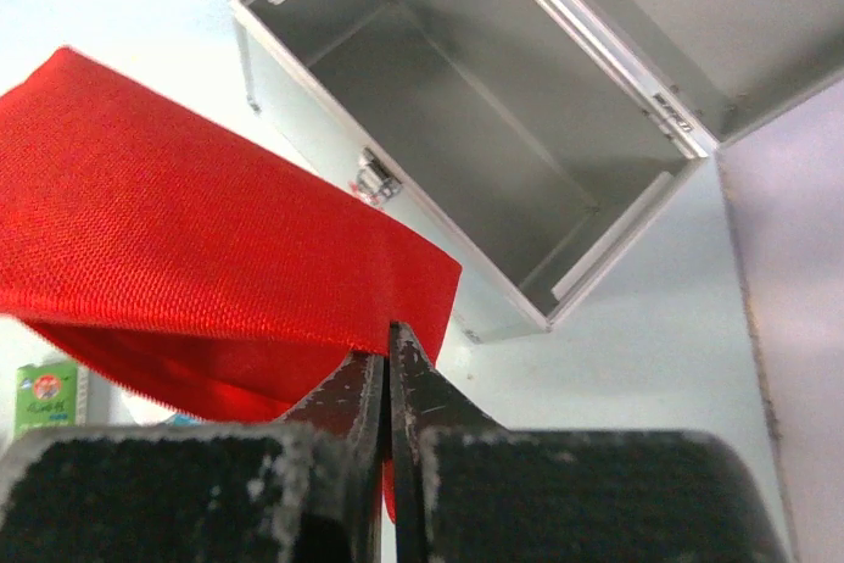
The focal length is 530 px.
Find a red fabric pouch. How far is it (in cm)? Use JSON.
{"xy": [95, 218], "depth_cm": 12.5}
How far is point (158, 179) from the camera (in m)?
0.14
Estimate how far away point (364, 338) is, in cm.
12.6
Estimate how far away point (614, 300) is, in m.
0.42
